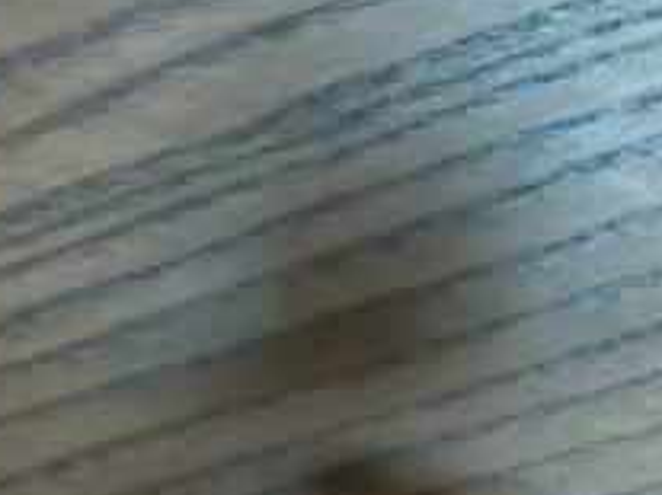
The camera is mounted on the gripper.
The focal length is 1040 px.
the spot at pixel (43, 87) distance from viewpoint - 14.8 centimetres
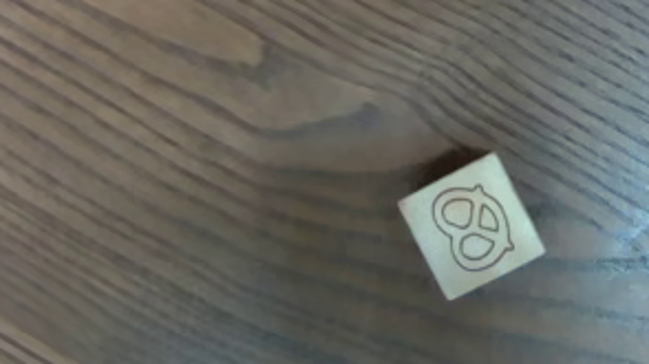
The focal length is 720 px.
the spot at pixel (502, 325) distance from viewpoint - 21.5 centimetres
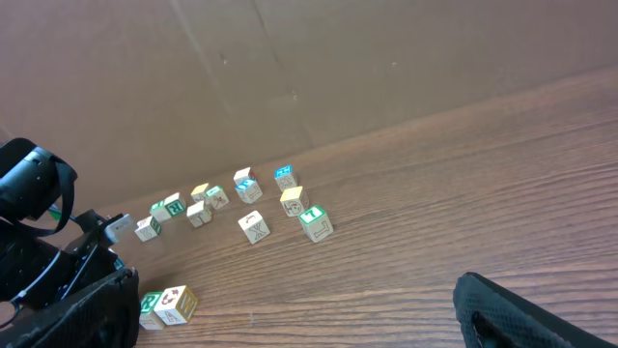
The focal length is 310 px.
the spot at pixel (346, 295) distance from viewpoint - 30.9 centimetres
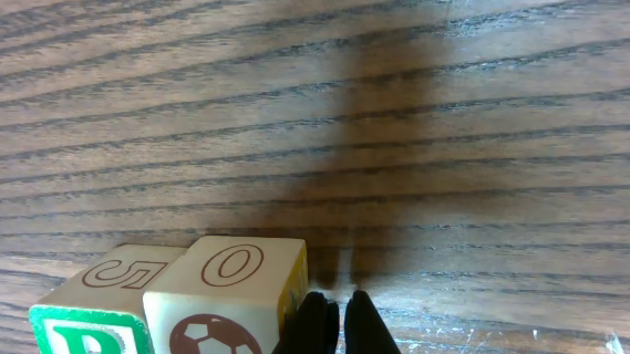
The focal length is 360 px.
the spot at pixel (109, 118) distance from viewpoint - 9.9 centimetres
